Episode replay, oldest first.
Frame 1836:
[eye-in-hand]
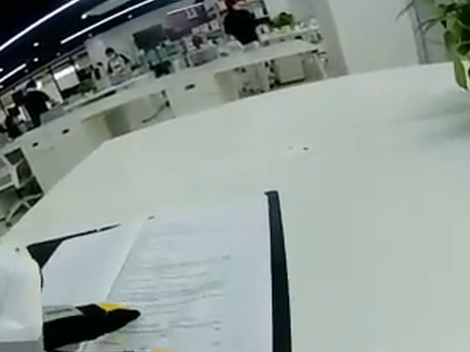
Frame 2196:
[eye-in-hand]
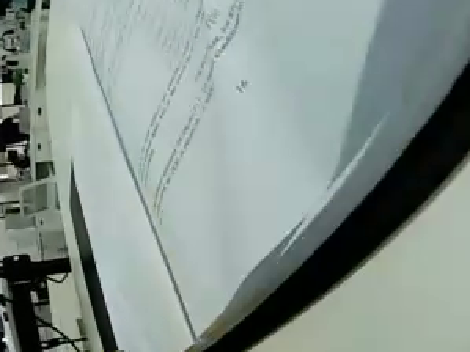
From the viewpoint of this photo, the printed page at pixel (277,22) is 63 mm away.
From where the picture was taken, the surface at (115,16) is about 164 mm away.
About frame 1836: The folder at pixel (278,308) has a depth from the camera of 281 mm.
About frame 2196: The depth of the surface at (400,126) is 51 mm.
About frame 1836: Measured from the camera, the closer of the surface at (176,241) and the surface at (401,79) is the surface at (176,241).
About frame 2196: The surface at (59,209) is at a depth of 3077 mm.
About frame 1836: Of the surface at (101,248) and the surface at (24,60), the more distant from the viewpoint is the surface at (24,60).
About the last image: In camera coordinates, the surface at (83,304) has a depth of 439 mm.
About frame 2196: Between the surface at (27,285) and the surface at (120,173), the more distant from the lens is the surface at (27,285).
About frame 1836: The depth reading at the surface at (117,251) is 432 mm.
